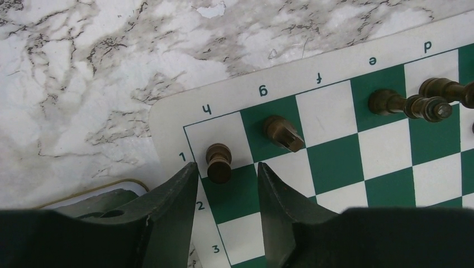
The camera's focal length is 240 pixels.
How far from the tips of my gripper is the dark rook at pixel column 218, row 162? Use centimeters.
The separation between the fingertips and the dark rook at pixel column 218, row 162 measures 1.8 centimeters.
